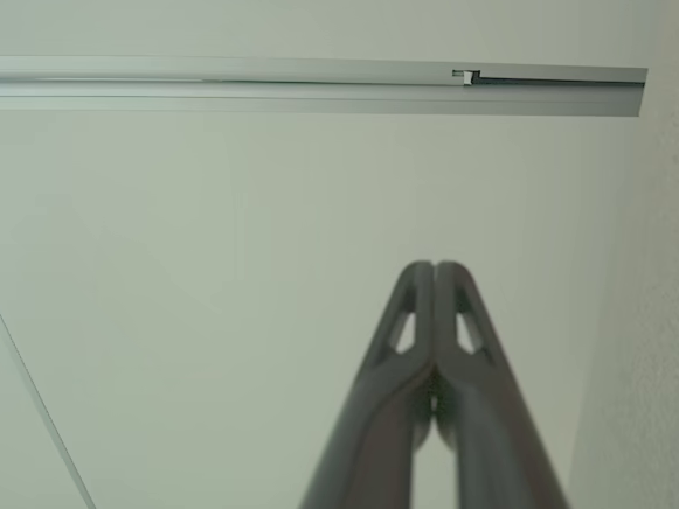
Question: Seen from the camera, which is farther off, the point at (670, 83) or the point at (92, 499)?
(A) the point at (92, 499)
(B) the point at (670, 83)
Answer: A

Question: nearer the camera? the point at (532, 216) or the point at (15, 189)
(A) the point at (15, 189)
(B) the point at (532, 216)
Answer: B

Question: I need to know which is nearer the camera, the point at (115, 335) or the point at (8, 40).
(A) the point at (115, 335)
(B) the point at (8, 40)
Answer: B

